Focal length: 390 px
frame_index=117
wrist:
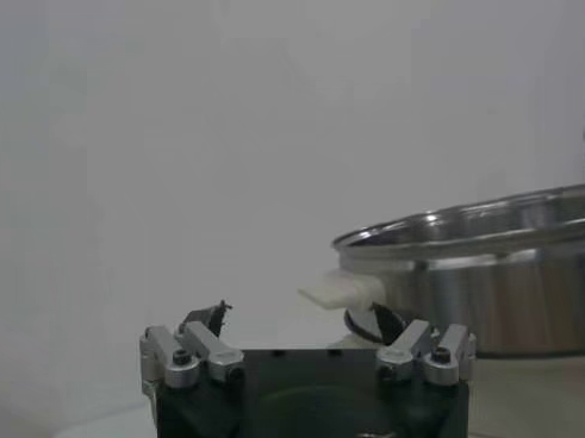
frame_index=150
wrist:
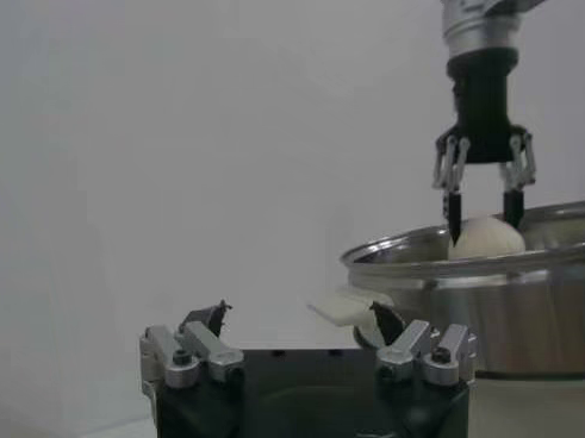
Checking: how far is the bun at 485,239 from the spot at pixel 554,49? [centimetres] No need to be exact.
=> 62
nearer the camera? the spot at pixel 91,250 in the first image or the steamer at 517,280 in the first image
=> steamer at 517,280 in the first image
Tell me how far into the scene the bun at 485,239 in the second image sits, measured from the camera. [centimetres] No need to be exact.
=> 38
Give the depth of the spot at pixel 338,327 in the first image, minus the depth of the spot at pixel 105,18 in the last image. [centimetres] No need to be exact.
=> 10
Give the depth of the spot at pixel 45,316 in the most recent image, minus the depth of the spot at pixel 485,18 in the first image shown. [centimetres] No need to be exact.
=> -16
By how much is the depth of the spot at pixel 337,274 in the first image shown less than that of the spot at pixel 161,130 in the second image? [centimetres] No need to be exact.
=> 30
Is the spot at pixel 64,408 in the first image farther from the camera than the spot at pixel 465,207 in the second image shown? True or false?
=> False
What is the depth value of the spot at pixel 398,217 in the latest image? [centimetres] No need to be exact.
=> 71
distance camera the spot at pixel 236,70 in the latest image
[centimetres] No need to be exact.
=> 64
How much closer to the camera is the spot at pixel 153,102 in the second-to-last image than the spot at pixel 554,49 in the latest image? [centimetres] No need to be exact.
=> 17
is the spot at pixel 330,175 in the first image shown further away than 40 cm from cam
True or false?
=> True
